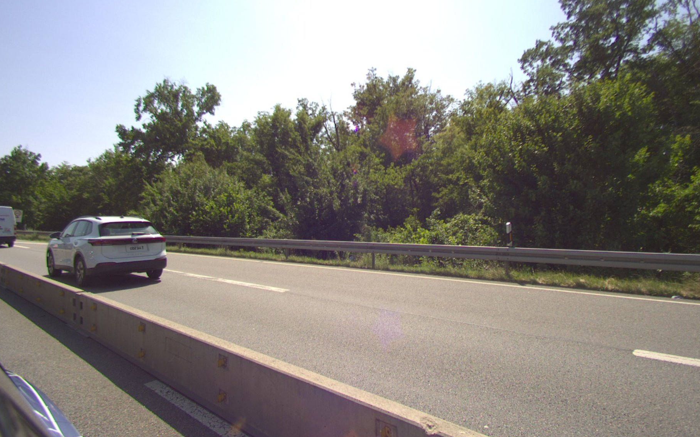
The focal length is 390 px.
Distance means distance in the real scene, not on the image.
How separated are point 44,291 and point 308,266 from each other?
725 cm

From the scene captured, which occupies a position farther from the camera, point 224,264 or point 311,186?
point 311,186

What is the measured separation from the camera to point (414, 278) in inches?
384

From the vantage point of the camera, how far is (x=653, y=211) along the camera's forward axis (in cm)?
1305

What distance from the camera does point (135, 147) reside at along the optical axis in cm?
4586

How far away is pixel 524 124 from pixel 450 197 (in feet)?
30.1

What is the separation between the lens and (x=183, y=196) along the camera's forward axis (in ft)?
77.1

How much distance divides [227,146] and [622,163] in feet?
105

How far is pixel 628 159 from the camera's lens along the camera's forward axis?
34.2 feet

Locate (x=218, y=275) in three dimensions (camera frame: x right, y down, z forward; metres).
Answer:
(-3.66, 1.55, 10.73)

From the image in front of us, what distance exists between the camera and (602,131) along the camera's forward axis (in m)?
11.3

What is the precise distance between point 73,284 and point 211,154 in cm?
2652

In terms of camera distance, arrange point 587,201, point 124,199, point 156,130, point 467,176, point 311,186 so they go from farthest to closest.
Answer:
point 124,199 → point 156,130 → point 467,176 → point 311,186 → point 587,201

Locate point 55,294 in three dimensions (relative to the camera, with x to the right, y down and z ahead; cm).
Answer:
(-459, 115, 599)

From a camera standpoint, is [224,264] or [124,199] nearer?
[224,264]

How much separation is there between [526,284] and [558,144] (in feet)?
16.5

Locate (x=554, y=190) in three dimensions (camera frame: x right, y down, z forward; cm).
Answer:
(599, -79, 1132)

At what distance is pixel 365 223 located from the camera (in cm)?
1724

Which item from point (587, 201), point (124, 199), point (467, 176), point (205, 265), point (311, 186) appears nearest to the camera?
point (205, 265)

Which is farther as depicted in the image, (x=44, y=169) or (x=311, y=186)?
(x=44, y=169)

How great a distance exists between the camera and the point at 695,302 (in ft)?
21.7

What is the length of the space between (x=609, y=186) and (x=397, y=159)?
60.6 feet

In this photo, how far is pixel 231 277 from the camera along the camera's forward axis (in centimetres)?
1035
